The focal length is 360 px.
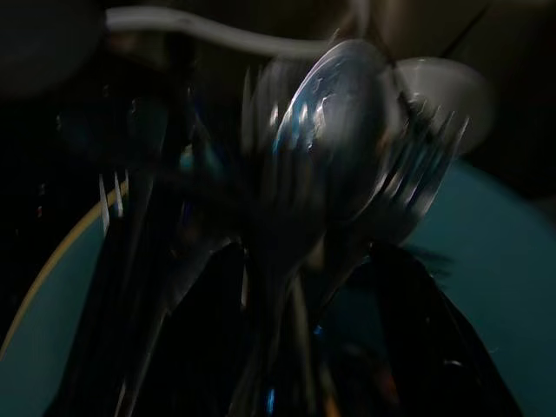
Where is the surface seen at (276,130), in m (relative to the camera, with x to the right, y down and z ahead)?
(-0.002, -0.026, 0.123)

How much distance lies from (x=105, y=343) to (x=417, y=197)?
116 millimetres

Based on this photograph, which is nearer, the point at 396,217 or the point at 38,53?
the point at 396,217

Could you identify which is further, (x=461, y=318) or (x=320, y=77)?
(x=320, y=77)

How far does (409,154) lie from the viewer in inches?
4.97

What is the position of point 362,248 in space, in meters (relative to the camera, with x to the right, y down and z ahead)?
(0.027, 0.014, 0.117)

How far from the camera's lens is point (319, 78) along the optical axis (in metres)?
0.127

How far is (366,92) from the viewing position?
0.420 feet

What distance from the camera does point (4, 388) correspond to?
13.5 centimetres

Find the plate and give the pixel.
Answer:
(486, 286)

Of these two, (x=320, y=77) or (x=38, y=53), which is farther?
(x=38, y=53)

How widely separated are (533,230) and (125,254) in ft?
0.485

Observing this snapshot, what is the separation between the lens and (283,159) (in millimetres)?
121

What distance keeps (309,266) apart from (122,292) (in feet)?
0.216

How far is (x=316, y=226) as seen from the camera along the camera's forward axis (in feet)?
0.377

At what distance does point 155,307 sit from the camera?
11.7cm

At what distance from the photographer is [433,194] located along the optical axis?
0.419 ft

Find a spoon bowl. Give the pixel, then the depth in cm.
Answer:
(340, 130), 12.4 cm
